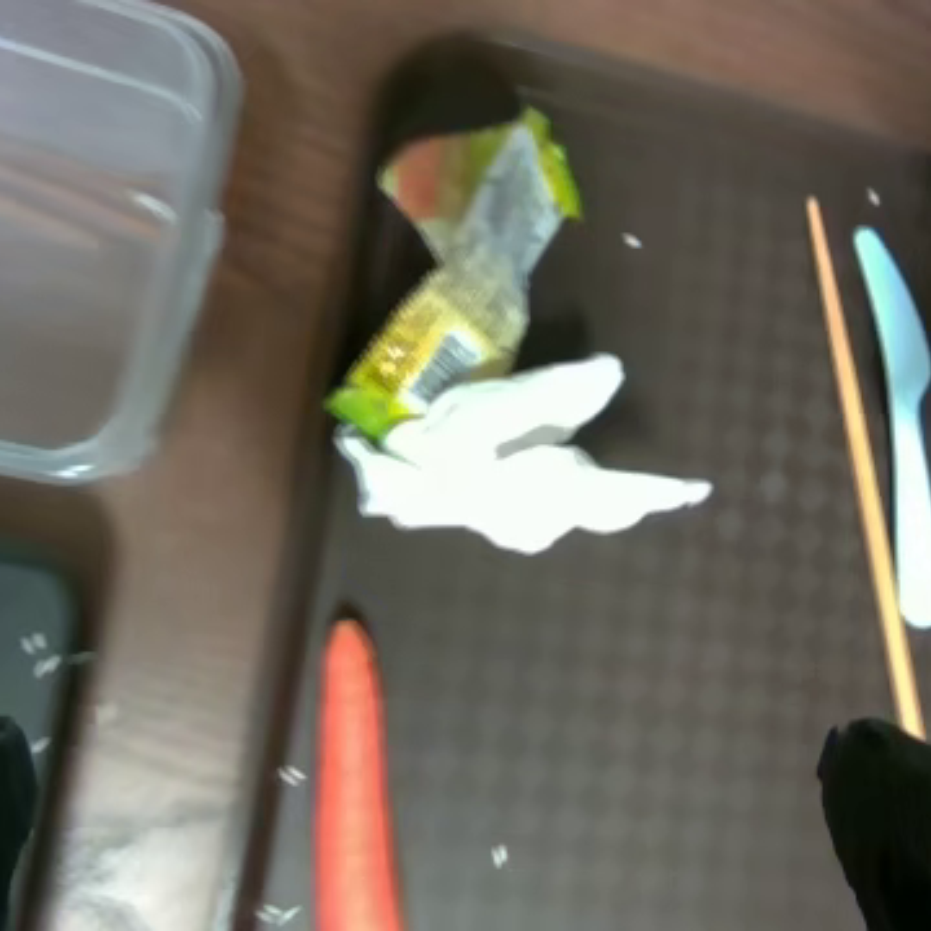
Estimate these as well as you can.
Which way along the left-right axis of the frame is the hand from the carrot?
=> right
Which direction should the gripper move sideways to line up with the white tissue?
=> right
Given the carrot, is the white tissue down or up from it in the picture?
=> up
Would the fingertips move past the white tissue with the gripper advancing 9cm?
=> No.
